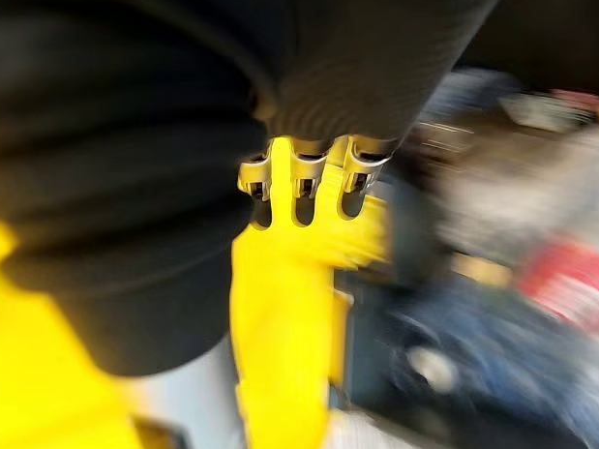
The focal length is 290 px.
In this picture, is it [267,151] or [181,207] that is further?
[267,151]

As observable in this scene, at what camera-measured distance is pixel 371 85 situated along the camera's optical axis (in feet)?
0.216

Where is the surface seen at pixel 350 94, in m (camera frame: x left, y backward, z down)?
(-0.011, -0.068, -0.029)

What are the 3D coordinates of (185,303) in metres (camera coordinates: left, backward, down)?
(0.025, -0.063, 0.018)

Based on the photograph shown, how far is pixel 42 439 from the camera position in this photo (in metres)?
0.164

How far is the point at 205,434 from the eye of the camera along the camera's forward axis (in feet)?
0.247

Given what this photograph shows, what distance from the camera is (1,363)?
0.159 metres

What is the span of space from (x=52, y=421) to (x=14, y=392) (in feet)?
0.095

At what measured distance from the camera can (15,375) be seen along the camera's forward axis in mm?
162

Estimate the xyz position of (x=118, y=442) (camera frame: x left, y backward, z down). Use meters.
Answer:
(0.121, -0.181, 0.145)

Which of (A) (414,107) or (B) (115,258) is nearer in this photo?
(B) (115,258)

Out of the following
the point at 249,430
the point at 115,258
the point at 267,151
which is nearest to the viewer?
the point at 115,258

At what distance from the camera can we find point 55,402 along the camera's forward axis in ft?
0.557

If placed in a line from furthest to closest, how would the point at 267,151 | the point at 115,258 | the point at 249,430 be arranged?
the point at 249,430
the point at 267,151
the point at 115,258

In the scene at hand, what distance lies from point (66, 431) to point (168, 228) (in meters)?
0.215

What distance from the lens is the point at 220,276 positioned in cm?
6.8

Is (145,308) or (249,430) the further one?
(249,430)

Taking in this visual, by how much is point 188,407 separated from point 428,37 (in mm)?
96

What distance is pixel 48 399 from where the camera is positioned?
0.552 ft

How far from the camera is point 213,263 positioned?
0.212 feet

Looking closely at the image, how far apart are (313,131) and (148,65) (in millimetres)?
45

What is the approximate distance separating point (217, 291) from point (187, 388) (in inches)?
1.00

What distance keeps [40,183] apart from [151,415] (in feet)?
0.195
